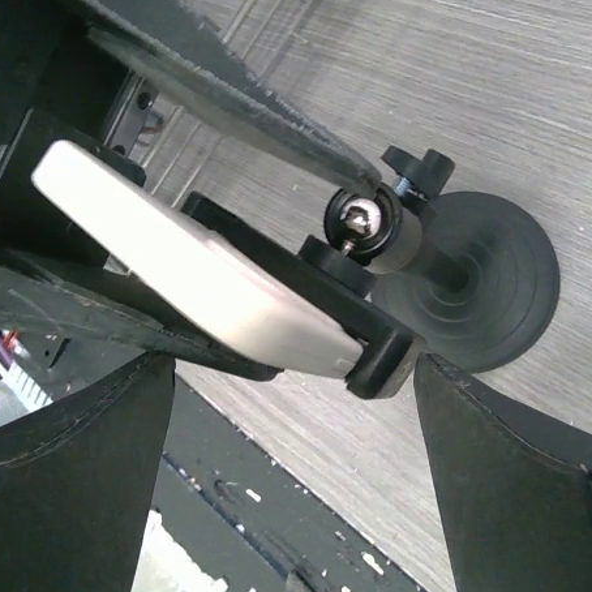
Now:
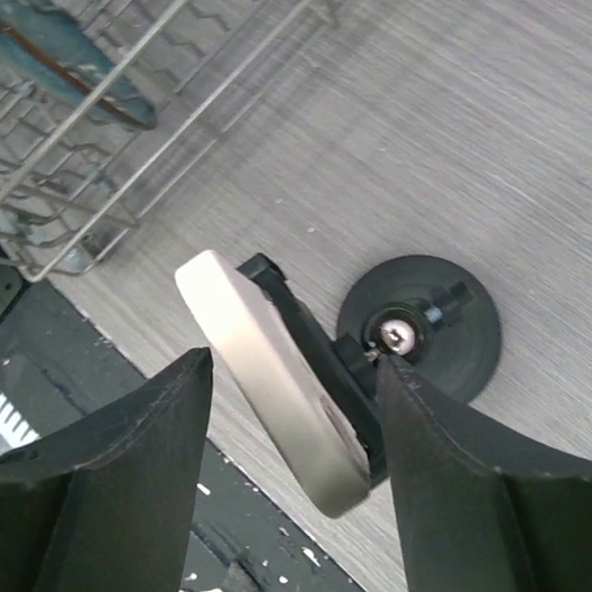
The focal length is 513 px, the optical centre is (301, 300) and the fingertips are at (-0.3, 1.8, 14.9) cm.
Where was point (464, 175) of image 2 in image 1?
[482, 117]
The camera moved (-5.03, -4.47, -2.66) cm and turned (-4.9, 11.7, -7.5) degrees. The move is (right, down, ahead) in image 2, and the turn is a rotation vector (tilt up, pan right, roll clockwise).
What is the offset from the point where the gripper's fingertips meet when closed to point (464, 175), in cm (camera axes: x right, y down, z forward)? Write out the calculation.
Match in image 1: (482, 117)
Lens distortion: small
Corrected for the turn = (482, 117) rotated by (4.9, -11.7, 7.5) degrees = (399, 96)
Parallax in y = 96 - 175 = -79 px
Pixels from centre = 96 - 300 = -204 px
Depth = (focal length * move down - pixels from centre * move ahead) / parallax = (513 * (-4.47) - (-204) * (-2.66)) / (-79) = (-2293.11 - 542.64) / (-79) = -2835.75 / (-79) = 35.9 cm
Right of the camera = (x - centre x) * depth / focal length = (464 - 301) * 35.9 / 513 = 11.4 cm
Down from the camera = (y - centre y) * depth / focal length = (175 - 300) * 35.9 / 513 = -8.7 cm
From the fingertips = (right, down, depth) - fingertips = (11.4, -8.7, 35.9) - (-0.3, 1.8, 14.9) = (11.7, -10.5, 21.0) cm
Between the fingers? no
